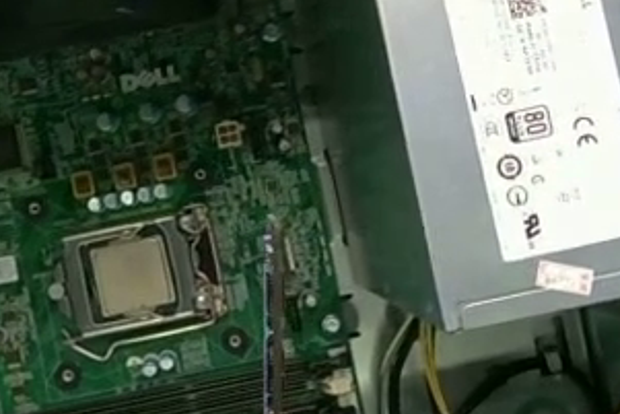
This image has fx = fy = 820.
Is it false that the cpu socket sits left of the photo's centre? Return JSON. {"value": "no"}
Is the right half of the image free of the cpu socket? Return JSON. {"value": "yes"}
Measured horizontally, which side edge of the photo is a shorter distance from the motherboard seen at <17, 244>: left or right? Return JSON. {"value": "left"}
